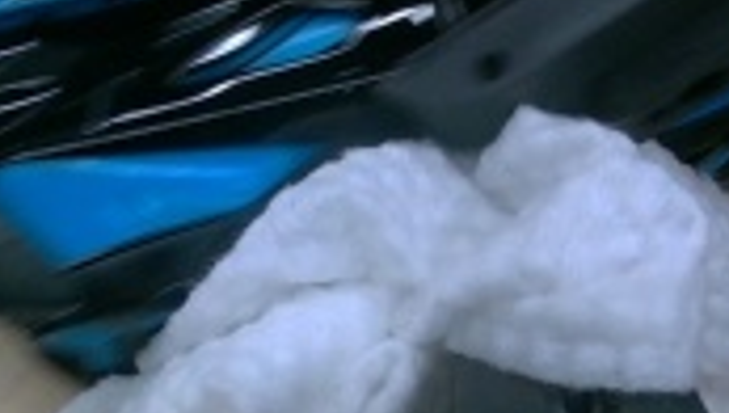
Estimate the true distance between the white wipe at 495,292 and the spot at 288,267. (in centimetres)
1.9cm
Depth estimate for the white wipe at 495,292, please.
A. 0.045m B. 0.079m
B.
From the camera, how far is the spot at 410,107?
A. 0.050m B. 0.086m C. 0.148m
B.
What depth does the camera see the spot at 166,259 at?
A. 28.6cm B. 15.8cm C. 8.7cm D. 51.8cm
C.
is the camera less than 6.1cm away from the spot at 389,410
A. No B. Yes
A.
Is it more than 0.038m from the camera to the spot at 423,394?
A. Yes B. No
A.
